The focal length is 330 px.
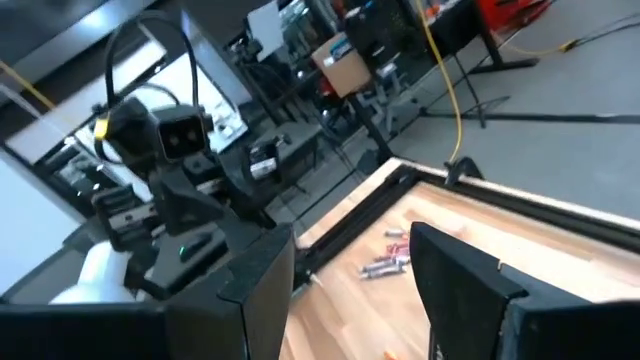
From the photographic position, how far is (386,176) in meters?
0.79

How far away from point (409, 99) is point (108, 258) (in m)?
3.67

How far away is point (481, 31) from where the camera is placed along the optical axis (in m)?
3.04

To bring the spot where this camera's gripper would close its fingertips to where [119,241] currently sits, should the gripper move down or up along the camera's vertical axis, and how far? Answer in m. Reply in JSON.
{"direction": "down", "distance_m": 0.037}

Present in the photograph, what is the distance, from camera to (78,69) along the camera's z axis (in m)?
2.83

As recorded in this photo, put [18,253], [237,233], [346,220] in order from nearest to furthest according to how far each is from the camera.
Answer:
[237,233] < [346,220] < [18,253]

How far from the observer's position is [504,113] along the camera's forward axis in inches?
94.97

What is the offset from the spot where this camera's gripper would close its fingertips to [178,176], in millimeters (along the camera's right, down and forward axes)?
(-150, -21, 196)

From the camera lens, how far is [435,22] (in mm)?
2409

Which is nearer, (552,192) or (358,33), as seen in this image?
(552,192)

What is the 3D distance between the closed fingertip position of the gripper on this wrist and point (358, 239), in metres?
0.59

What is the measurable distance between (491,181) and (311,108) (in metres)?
2.13

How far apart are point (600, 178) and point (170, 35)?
11.333 ft

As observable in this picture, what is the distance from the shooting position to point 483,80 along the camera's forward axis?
3.11 meters

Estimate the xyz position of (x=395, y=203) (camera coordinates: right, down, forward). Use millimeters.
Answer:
(152, 52, 711)

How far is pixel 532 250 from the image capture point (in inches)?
16.74

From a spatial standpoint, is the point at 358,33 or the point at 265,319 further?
the point at 358,33

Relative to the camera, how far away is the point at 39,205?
9.386ft

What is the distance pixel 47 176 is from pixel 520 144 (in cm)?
396.9

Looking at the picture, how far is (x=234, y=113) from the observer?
9.880 ft

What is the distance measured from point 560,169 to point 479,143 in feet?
2.24

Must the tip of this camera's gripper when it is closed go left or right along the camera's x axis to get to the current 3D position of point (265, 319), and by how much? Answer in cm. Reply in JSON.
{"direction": "left", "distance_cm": 2.4}

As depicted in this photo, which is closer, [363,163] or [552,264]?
[552,264]

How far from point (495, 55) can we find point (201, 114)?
135.50 inches

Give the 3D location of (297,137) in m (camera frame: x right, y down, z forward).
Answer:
(-0.099, -0.146, 1.121)

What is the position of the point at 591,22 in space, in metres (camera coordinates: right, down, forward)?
(2.219, -1.315, 2.682)

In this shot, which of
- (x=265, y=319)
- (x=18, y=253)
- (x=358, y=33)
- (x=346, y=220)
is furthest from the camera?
(x=18, y=253)
